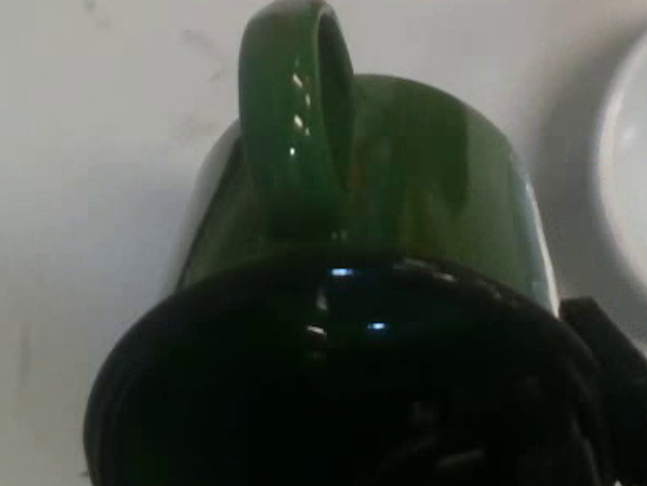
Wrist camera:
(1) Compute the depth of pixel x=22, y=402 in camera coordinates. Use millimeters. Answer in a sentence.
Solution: The picture puts pixel x=22, y=402 at a depth of 484 millimeters.
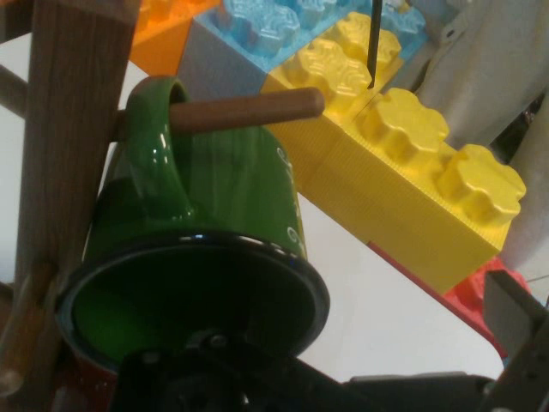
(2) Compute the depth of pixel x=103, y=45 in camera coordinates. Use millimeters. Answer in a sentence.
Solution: The picture puts pixel x=103, y=45 at a depth of 124 millimeters.
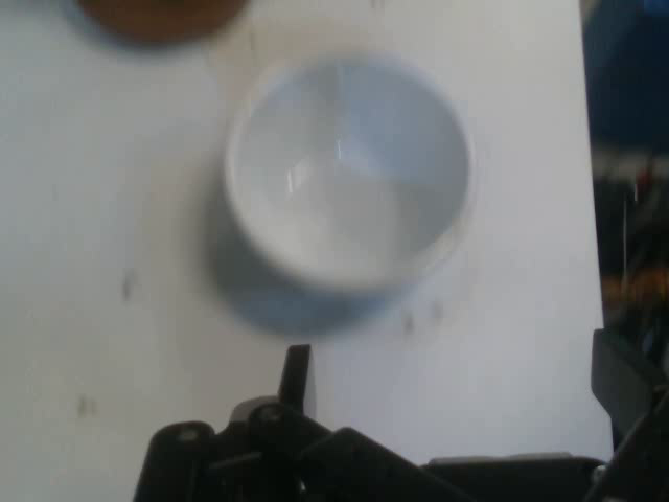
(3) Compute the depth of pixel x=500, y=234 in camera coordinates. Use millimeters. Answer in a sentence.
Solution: The picture puts pixel x=500, y=234 at a depth of 368 millimeters.
